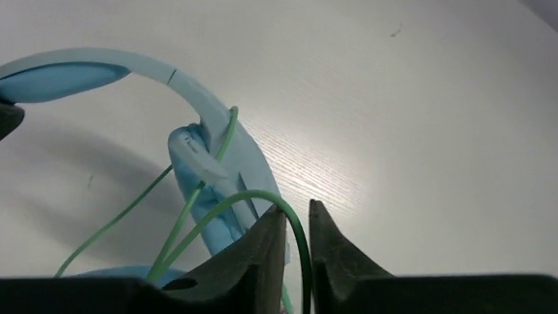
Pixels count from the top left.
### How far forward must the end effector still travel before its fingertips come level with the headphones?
About 3.0in, forward only.

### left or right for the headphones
Left, judging by the image.

